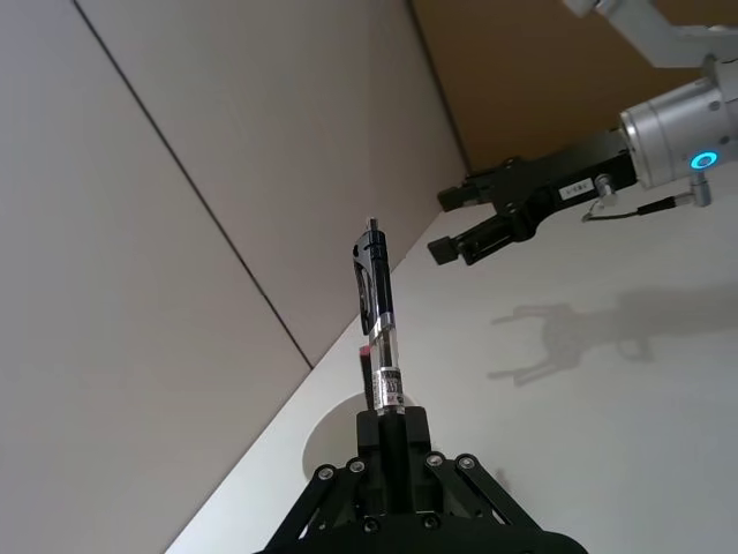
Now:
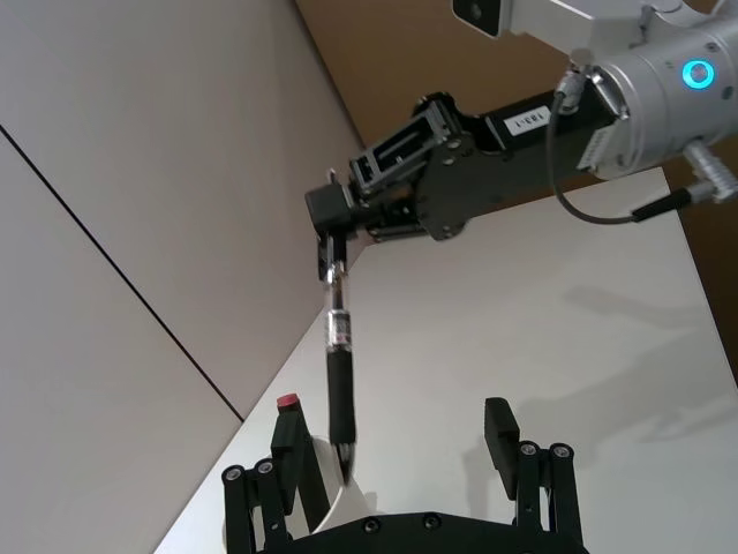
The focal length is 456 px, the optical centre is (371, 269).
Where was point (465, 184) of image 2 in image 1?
moved
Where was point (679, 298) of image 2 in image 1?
out of view
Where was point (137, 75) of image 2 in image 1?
[249, 18]
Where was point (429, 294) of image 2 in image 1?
[512, 261]
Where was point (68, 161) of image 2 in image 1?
[184, 99]
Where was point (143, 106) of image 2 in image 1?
[252, 50]
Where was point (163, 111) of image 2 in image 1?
[269, 55]
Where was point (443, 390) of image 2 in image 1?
[520, 357]
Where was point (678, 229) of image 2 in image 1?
out of view
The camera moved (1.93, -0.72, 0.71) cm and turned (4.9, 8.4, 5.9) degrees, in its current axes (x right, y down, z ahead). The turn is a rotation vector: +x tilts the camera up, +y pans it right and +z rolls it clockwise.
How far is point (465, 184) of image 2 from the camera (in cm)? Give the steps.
Same point in image 1: it moved, so can't triangulate
Depth by eye ≈ 19.6 cm
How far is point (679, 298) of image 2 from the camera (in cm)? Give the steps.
Same point in image 1: out of view, so can't triangulate
Depth by eye ≈ 43.8 cm
